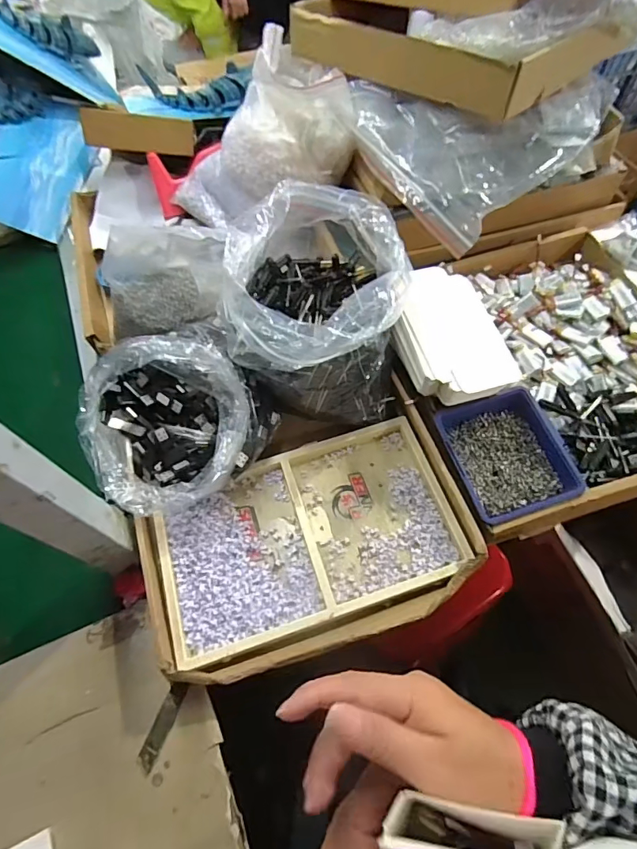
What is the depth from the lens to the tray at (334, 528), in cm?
53.1
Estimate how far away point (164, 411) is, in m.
0.48
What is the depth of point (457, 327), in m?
0.51
